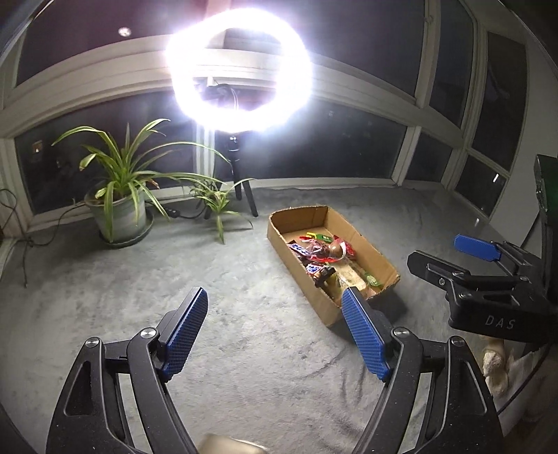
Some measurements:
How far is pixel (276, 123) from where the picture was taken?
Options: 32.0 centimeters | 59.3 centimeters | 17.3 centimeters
59.3 centimeters

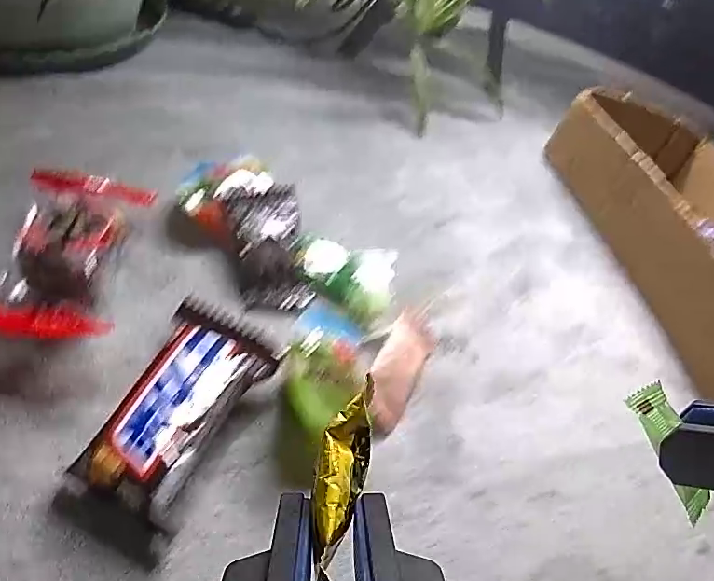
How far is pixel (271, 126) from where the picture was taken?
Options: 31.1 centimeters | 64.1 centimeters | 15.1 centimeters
31.1 centimeters

